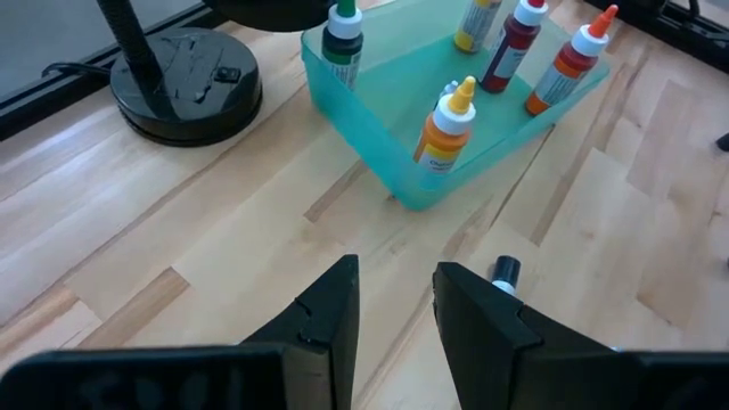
dist point (x=703, y=42) to the orange-labelled yellow-capped bottle at (x=448, y=125)? Reply in plain English.

The distance from point (x=703, y=42) to the orange-labelled yellow-capped bottle at (x=448, y=125) is 500 mm.

dist the black-capped little bottle at (x=505, y=271) to the translucent teal square tray at (x=376, y=125)? Reply in plain English.

The distance from the black-capped little bottle at (x=505, y=271) to the translucent teal square tray at (x=376, y=125) is 153 mm.

dist the green-capped dark bottle at (x=341, y=37) to the dark red bottle at (x=514, y=46)? Reply in plain English.

The distance from the green-capped dark bottle at (x=341, y=37) to the dark red bottle at (x=514, y=46) is 178 mm.

dist the black round-based stand at (x=181, y=79) to point (x=513, y=326)? Reply in plain English.

The distance from the black round-based stand at (x=181, y=79) to point (x=513, y=326) is 345 mm.

dist point (x=409, y=35) to point (x=334, y=93)? Reply in plain English.

The distance from point (x=409, y=35) to point (x=334, y=93) is 148 mm.

dist point (x=400, y=251) to point (x=507, y=344)? Reply in plain English.

The distance from point (x=400, y=251) to point (x=507, y=344) is 240 mm.

What's the distance from my viewpoint to the black round-based stand at (x=181, y=79)? Reply in plain English.

The black round-based stand at (x=181, y=79) appears at a camera distance of 321 mm.

